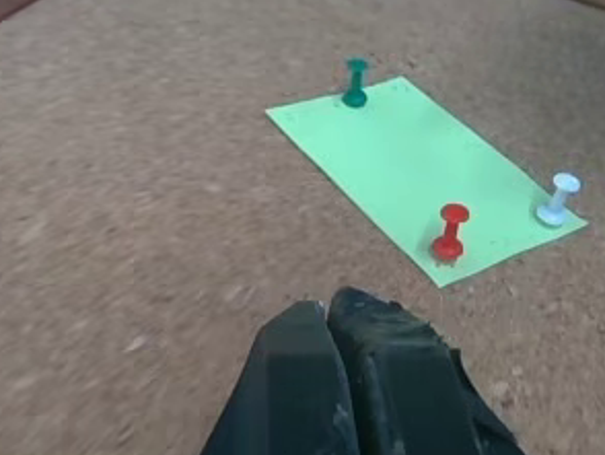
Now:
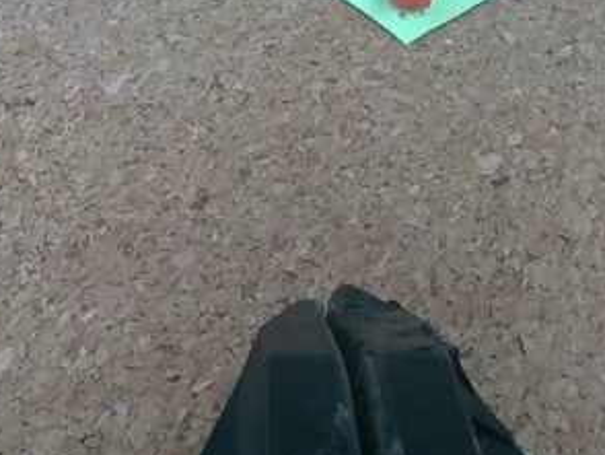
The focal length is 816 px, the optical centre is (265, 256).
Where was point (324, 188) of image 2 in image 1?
hidden
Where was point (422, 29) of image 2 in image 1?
[452, 278]
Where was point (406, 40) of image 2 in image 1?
[440, 284]
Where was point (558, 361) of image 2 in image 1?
out of view
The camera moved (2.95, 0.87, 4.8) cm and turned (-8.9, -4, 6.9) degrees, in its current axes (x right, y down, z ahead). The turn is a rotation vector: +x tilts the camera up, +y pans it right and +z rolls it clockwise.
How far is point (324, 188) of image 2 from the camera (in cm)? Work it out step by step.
Match in image 1: hidden, so can't triangulate
Estimated depth ≈ 12.2 cm
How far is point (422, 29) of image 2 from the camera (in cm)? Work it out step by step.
Match in image 1: (452, 278)
Lens distortion: small
Without the rotation = (452, 278) rotated by (8.9, 4, -6.9) degrees = (509, 123)
Disparity in y = 123 - 29 = 94 px
Pixels from centre = 123 - 256 = -133 px
Depth = (focal length · move down - pixels from centre · move ahead) / disparity = (816 · 0.87 - (-133) · 4.8) / 94 = (709.92 - (-638.4)) / 94 = 1348.32 / 94 = 14.3 cm
